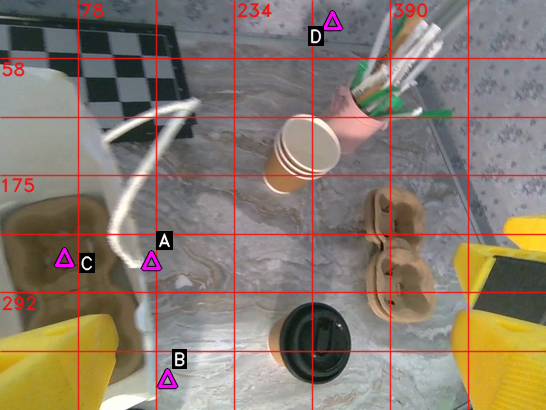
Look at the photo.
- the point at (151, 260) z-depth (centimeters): 44.1
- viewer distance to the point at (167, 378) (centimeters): 40.3
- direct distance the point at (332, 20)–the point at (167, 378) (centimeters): 70.0
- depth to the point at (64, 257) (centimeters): 40.3
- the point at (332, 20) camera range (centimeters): 68.5
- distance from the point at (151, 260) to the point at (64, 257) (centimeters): 10.1
